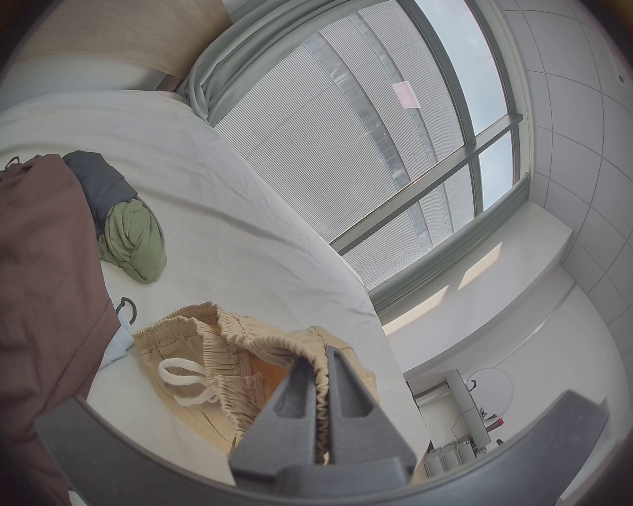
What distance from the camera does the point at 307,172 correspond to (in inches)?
47.28

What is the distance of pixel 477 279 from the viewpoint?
158.9 centimetres

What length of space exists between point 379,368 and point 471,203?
1978 millimetres

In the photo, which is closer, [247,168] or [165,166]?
[165,166]

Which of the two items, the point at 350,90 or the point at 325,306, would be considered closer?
the point at 325,306

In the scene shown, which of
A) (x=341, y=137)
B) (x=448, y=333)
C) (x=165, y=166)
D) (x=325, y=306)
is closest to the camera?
(x=165, y=166)

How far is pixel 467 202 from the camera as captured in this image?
60.81 inches

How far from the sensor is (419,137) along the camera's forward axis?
45.70 inches

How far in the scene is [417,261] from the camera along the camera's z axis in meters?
1.75

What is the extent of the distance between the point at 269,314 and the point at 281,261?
229 mm

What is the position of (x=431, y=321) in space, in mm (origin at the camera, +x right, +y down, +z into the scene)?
(1265, 749, 1697)

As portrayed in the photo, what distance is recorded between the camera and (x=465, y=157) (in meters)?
1.17

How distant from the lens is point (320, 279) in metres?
0.80

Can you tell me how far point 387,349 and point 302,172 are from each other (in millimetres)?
1302

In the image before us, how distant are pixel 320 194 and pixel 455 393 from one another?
2.43 metres

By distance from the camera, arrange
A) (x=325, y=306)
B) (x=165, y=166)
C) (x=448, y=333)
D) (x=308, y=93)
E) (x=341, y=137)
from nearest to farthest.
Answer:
(x=165, y=166) < (x=325, y=306) < (x=308, y=93) < (x=341, y=137) < (x=448, y=333)

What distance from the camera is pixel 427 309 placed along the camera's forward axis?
1.80 m

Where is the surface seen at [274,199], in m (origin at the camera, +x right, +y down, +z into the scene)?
(-0.232, -0.291, 0.949)

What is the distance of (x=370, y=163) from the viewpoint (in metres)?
1.25

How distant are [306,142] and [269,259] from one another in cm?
91.9

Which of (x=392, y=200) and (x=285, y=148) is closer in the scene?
(x=285, y=148)

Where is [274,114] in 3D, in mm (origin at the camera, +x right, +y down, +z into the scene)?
(-256, -849, 918)

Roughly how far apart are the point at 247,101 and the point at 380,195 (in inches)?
46.94
